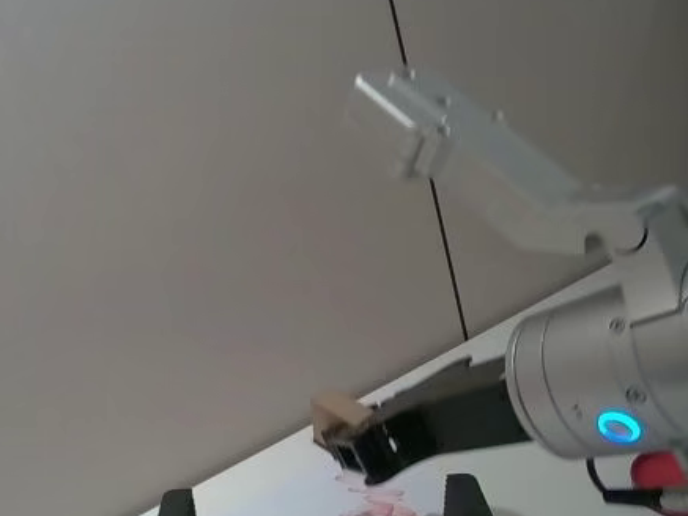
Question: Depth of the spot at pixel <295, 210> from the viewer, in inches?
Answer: 20.3 inches.

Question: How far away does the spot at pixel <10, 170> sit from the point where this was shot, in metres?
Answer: 0.400 metres.

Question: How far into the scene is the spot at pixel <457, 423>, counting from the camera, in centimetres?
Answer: 25.4 centimetres.

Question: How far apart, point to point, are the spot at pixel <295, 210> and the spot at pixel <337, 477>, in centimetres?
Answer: 21.5 centimetres.

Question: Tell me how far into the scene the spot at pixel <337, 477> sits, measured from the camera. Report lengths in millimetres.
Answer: 450 millimetres.

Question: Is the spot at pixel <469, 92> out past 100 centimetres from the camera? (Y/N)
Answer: N.

